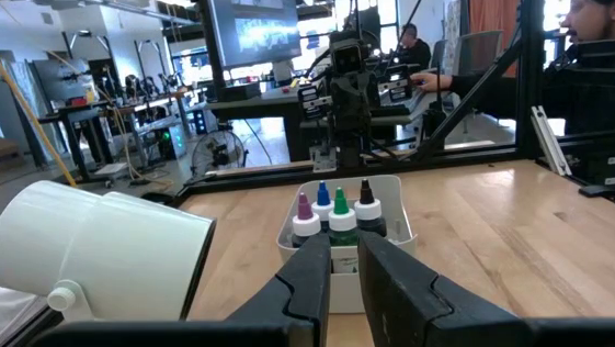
From the lens, the spot at pixel (264, 261) is about 0.49 m away.
The spot at pixel (598, 166) lies at a distance from the spot at pixel (72, 85) of about 4.65 m.
The spot at pixel (276, 12) is at a depth of 1.57 m.
The spot at pixel (598, 166) sits 0.74 m from the camera.
